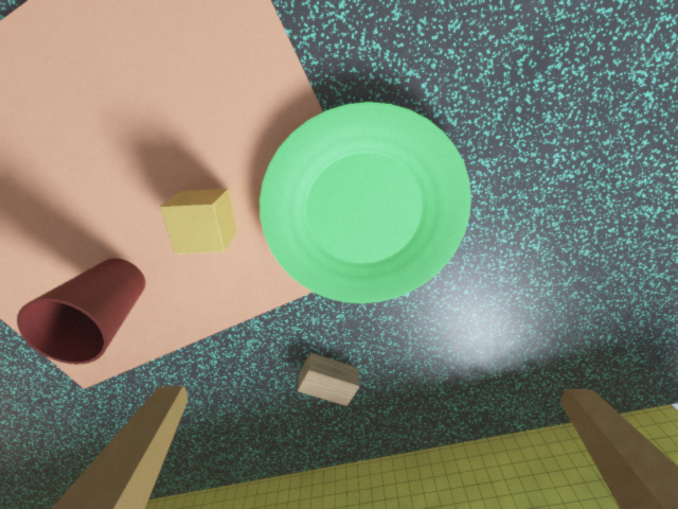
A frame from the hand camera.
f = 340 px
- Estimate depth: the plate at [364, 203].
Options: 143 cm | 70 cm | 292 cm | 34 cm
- 34 cm
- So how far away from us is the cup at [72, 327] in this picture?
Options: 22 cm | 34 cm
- 34 cm
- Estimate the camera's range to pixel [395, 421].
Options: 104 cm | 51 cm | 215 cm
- 51 cm
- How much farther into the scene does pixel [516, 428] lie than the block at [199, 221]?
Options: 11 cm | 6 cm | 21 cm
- 21 cm
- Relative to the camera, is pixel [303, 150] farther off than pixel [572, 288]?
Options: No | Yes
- No
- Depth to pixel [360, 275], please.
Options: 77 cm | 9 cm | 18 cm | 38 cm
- 38 cm
